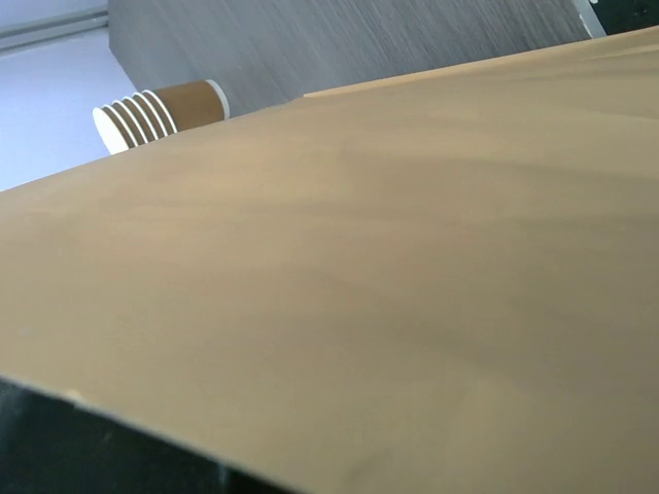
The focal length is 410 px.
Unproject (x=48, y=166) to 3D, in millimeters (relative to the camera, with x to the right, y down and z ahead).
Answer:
(-497, -147, 706)

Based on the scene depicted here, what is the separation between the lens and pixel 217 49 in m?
0.505

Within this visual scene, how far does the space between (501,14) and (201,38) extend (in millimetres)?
404

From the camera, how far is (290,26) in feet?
1.279

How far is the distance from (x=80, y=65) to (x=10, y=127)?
175 mm

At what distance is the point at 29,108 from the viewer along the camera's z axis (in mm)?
708

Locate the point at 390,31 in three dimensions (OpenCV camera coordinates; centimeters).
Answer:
(4.7, -17.0, 31.4)

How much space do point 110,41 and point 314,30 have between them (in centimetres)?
59.5

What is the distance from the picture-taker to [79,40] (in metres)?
0.770

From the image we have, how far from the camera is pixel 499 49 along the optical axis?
0.262m

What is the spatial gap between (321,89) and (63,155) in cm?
56.7

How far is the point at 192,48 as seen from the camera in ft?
1.806

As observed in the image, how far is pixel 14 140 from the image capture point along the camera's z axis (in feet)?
2.261

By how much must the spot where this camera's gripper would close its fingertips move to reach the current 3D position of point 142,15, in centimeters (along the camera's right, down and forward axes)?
(-28.2, -37.3, 45.9)

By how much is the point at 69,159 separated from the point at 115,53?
227 mm

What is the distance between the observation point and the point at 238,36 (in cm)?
45.9

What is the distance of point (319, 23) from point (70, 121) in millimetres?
600

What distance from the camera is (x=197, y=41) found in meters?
0.530

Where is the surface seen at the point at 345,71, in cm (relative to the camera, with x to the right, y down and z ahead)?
(1.4, -16.3, 37.0)
